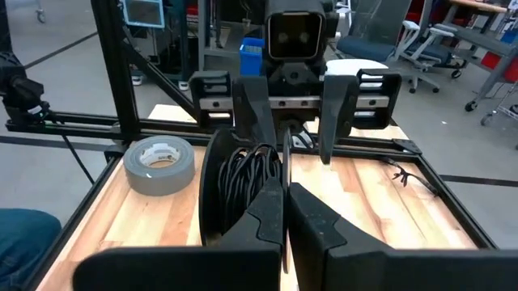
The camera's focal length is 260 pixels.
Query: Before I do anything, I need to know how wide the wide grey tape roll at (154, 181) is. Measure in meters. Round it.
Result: 0.13
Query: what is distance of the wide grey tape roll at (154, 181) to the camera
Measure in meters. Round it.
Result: 0.48
